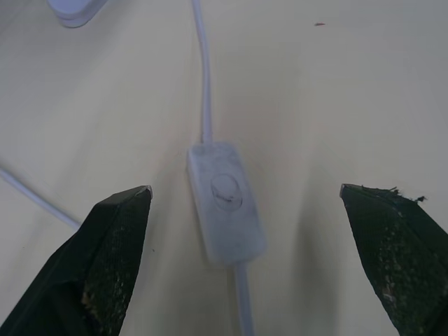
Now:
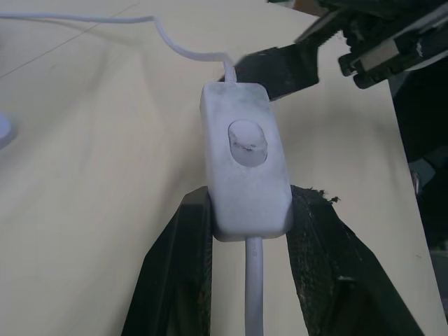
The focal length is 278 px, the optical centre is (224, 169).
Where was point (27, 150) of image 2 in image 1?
out of view
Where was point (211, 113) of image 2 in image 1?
moved
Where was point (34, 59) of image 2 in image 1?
out of view
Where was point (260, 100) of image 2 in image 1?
moved
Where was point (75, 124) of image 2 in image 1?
out of view
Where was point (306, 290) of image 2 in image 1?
on the gripper
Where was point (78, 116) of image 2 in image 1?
out of view
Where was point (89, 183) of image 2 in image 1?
[202, 12]
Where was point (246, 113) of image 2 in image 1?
moved
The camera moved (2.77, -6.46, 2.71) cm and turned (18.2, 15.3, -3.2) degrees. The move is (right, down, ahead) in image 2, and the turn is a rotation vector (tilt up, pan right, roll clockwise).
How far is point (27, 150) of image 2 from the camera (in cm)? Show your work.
Same point in image 1: out of view, so can't triangulate
Estimated depth ≈ 21.3 cm
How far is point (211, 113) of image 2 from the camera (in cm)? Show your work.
Same point in image 1: it moved, so can't triangulate
Estimated depth ≈ 9.5 cm
